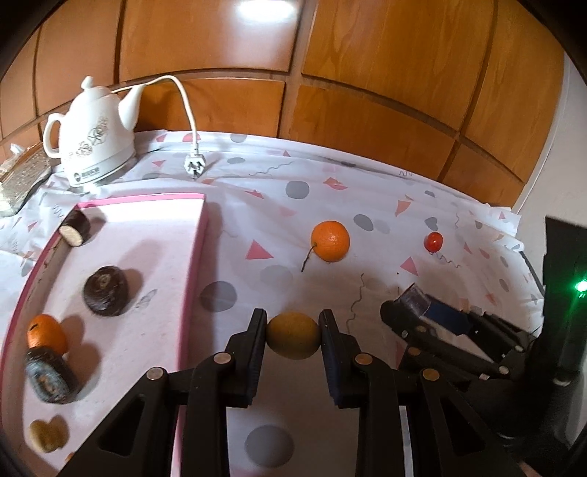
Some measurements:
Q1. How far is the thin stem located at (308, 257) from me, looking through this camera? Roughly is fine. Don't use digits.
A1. Nine inches

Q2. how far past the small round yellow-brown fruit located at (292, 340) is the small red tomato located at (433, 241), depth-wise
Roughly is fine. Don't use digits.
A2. Seven inches

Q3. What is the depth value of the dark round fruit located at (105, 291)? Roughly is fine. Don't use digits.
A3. Five inches

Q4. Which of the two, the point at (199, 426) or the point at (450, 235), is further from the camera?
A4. The point at (450, 235)

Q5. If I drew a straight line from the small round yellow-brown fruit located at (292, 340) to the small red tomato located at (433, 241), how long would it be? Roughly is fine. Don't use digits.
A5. Eleven inches

